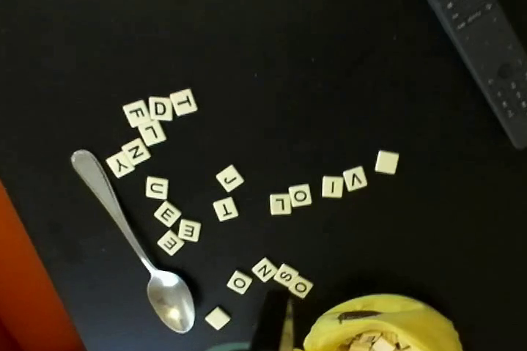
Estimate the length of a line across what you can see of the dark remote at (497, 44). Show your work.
Real size ≈ 4.4 cm
Edge pixels: (466, 63), (514, 34)
Size in pixels = sqrt((514 - 466)^2 + (63 - 34)^2) = 56 px
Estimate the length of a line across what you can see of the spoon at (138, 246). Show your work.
Real size ≈ 19.3 cm
Edge pixels: (78, 150), (190, 328)
Size in pixels = sqrt((190 - 78)^2 + (328 - 150)^2) = 210 px
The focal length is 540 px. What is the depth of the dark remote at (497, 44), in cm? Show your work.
Depth = focal length * real size / size in pixels = 540 * 4.4 / 56 = 42.4 cm
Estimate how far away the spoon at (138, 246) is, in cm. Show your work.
Depth = focal length * real size / size in pixels = 540 * 19.3 / 210 = 49.6 cm
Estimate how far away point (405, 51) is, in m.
0.453
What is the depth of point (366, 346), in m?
0.537
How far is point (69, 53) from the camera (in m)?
0.445
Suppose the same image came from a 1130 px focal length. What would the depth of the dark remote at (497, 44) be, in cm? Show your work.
Depth = focal length * real size / size in pixels = 1130 * 4.4 / 56 = 88.8 cm
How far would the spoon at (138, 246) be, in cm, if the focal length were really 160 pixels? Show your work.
Depth = focal length * real size / size in pixels = 160 * 19.3 / 210 = 14.7 cm
